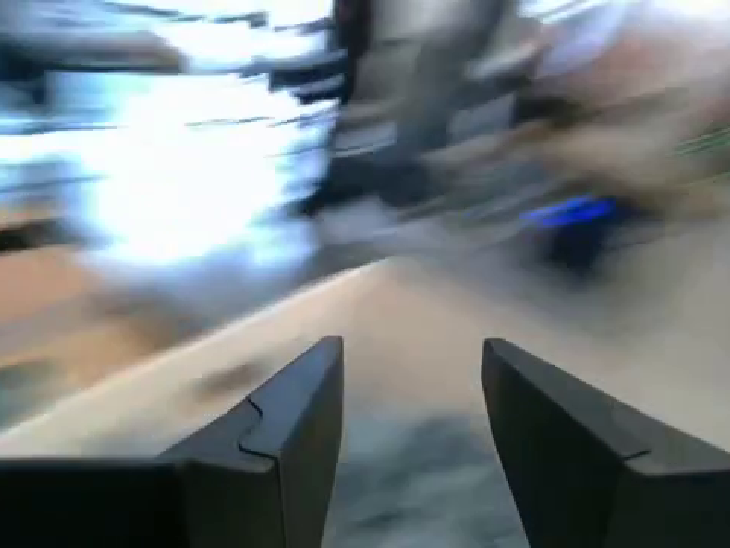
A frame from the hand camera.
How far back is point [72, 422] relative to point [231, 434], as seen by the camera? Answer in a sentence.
Measured from the camera, point [72, 422] sits behind point [231, 434] by 15.9 cm.

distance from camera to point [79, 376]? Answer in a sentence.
The camera's distance to point [79, 376] comes out to 52.0 cm.

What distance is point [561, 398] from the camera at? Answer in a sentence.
The depth of point [561, 398] is 7.4 cm.

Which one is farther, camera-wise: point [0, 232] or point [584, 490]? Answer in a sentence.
Between point [0, 232] and point [584, 490], the one lying at greater depth is point [0, 232].

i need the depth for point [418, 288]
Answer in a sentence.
The camera's distance to point [418, 288] comes out to 37.0 cm.

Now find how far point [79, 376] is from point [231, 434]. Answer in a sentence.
Measured point to point, point [231, 434] and point [79, 376] are 54.4 cm apart.

